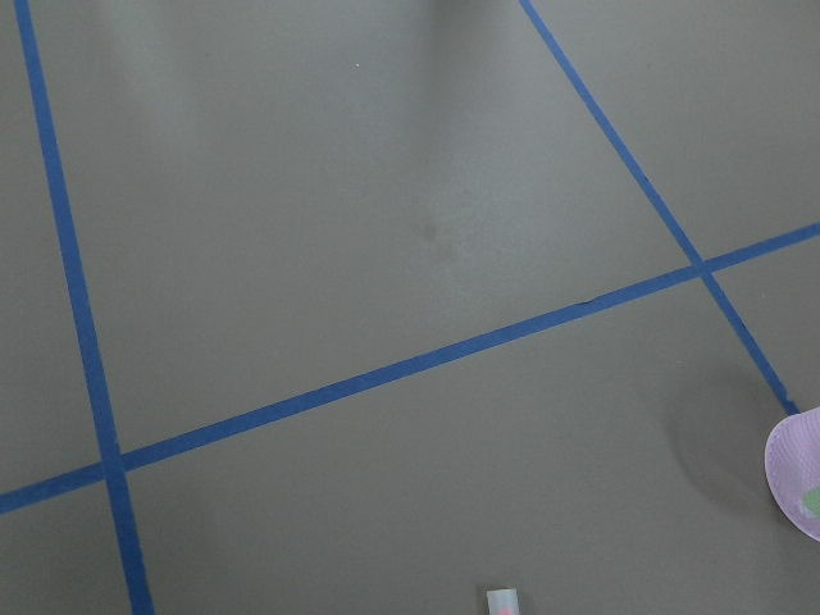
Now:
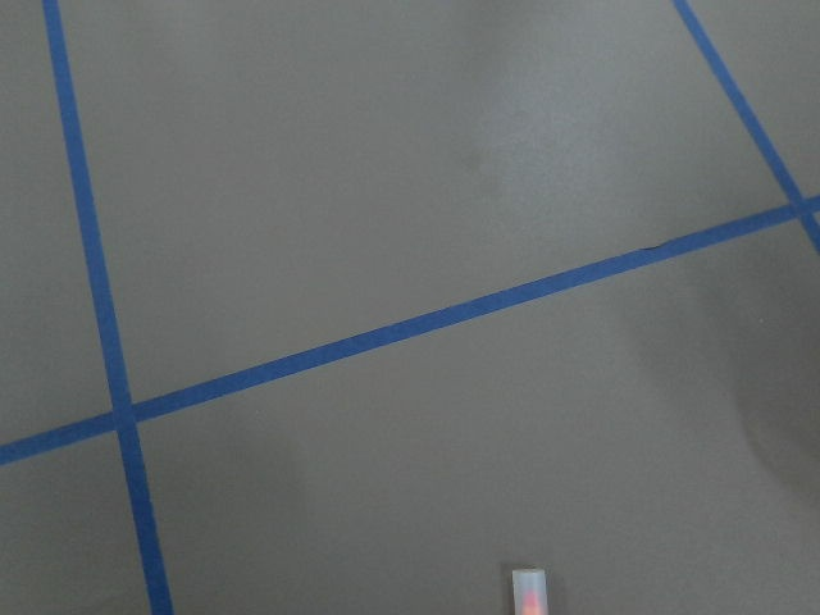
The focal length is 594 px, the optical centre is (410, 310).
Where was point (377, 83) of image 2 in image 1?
[343, 166]
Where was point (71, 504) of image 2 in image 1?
[58, 555]
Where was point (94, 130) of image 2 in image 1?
[83, 203]
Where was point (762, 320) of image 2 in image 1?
[680, 361]
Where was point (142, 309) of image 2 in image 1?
[130, 365]
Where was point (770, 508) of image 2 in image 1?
[702, 521]
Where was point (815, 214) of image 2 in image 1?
[713, 273]
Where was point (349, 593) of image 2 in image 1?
out of view
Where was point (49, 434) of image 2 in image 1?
[36, 488]
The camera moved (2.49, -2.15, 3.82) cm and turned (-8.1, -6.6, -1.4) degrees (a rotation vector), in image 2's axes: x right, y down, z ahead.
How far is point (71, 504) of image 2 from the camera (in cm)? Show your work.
In image 1: (58, 555)
Lens distortion: small
With the camera's turn undone = (58, 555) rotated by (8.1, 6.6, 1.4) degrees = (153, 444)
Parallax in x = 153 - 71 = 82 px
Pixels from centre = 153 - 410 = -257 px
Depth = (focal length * move right - pixels from centre * move ahead) / parallax = (594 * 2.49 - (-257) * 3.82) / 82 = (1479.06 - (-981.74)) / 82 = 2460.8 / 82 = 30.0 cm
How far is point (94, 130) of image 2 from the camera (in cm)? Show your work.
In image 1: (83, 203)
Lens distortion: small
With the camera's turn undone = (83, 203) rotated by (8.1, 6.6, 1.4) degrees = (161, 115)
Parallax in x = 161 - 94 = 67 px
Pixels from centre = 161 - 410 = -249 px
Depth = (focal length * move right - pixels from centre * move ahead) / parallax = (594 * 2.49 - (-249) * 3.82) / 67 = (1479.06 - (-951.18)) / 67 = 2430.24 / 67 = 36.3 cm
